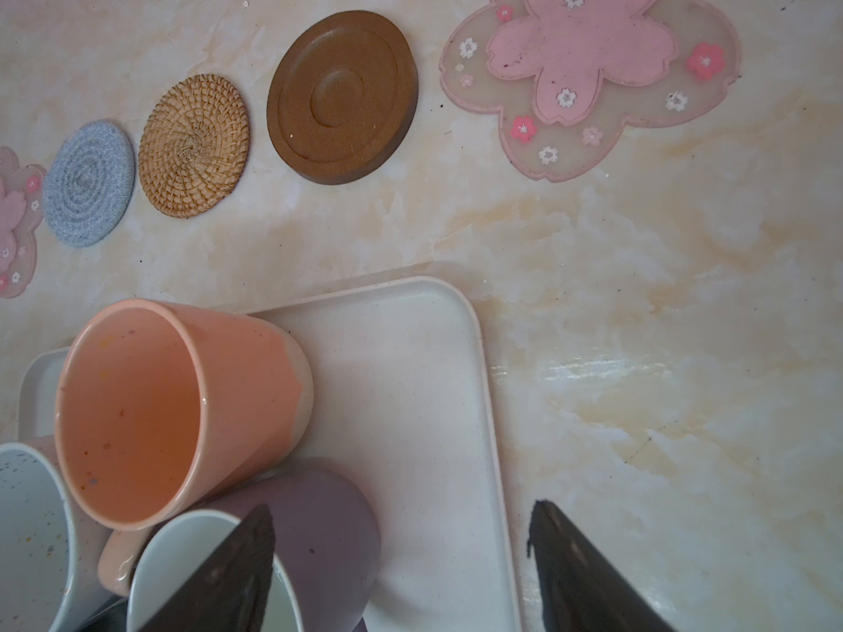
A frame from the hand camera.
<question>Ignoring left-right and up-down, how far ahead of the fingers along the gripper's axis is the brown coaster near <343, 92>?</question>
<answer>about 22.1 centimeters</answer>
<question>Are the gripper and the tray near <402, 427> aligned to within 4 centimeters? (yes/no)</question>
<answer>no</answer>
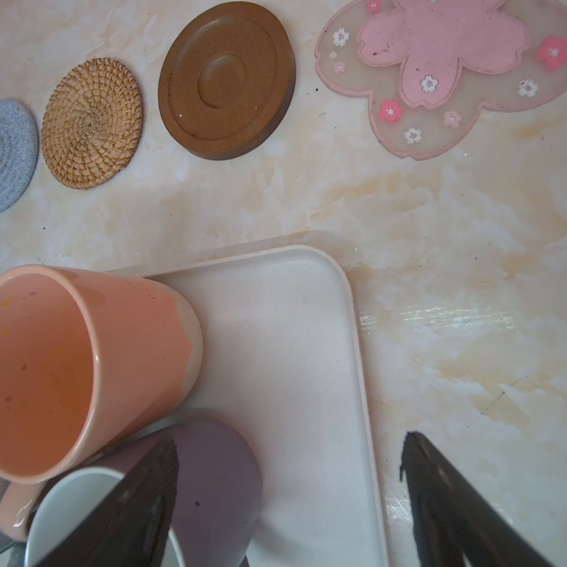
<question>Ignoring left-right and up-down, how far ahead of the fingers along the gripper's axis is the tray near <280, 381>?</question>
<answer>about 9.2 centimeters</answer>
